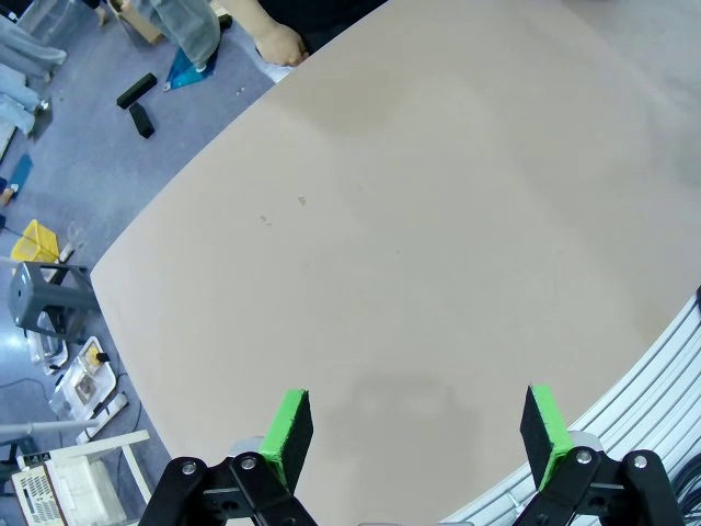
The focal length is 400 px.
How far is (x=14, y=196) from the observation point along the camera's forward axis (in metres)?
2.149

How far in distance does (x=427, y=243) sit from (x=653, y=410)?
0.333m

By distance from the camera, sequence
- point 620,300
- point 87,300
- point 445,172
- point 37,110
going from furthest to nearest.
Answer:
1. point 37,110
2. point 87,300
3. point 445,172
4. point 620,300

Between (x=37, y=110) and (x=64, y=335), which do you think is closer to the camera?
(x=64, y=335)

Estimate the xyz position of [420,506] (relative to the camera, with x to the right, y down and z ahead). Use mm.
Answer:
(79, 269, 385)

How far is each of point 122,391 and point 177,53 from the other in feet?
5.805

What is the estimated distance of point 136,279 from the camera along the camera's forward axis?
54.4cm

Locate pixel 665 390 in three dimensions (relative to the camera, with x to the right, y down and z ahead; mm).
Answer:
(357, 139, 329)

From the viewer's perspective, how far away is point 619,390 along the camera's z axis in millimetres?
347

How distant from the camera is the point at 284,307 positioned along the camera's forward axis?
469 mm

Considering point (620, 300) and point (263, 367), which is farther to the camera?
point (263, 367)

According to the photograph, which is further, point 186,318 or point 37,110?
point 37,110

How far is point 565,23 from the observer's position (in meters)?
0.431

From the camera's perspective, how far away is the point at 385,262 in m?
0.446

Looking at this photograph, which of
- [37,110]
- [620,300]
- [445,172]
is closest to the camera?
[620,300]

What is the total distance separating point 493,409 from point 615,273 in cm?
20.3

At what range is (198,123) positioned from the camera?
65.85 inches

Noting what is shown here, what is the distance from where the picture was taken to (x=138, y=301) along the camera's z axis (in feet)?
1.756

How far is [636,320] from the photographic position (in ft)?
1.162

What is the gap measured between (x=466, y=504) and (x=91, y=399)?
1.835 meters

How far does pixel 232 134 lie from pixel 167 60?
1844mm

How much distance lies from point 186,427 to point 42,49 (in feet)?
10.863

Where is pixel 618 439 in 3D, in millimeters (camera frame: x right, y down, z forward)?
(297, 190, 336)
